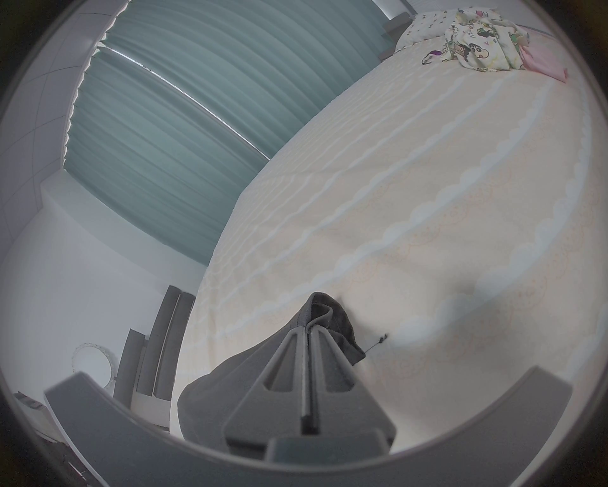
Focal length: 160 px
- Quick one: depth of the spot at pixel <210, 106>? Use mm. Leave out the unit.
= 966
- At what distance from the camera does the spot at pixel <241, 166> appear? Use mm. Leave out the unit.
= 1363
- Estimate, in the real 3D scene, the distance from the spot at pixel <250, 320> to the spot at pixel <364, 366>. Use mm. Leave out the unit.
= 170
